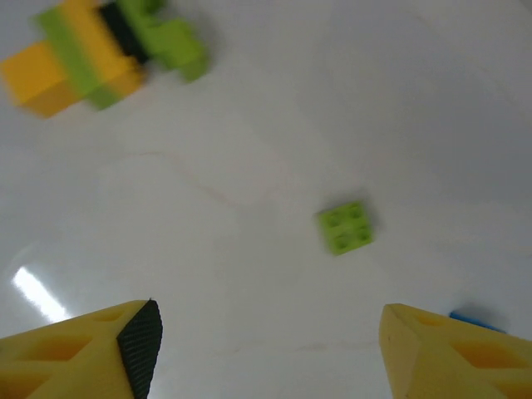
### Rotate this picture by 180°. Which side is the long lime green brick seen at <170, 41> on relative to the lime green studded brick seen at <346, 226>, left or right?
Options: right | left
right

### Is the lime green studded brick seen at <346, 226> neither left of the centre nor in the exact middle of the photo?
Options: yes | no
yes

